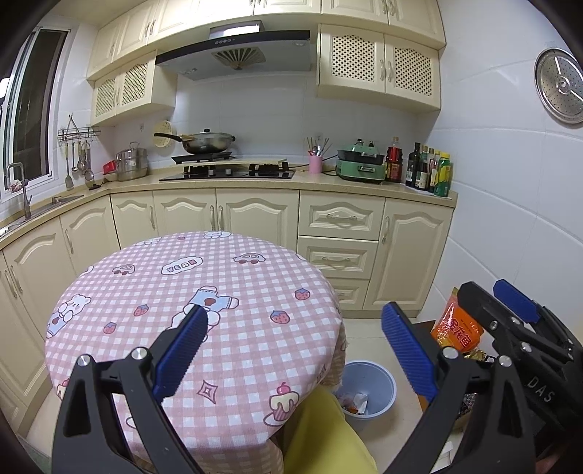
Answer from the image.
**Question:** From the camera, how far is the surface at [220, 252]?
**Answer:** About 50.2 cm

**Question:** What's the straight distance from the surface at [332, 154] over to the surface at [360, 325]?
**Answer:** About 110.1 cm

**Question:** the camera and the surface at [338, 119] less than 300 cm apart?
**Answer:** Yes

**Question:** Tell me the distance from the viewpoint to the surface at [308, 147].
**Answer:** About 136.8 cm

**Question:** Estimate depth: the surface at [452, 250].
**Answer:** About 95.8 cm

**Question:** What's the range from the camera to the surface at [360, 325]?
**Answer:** About 123.9 cm

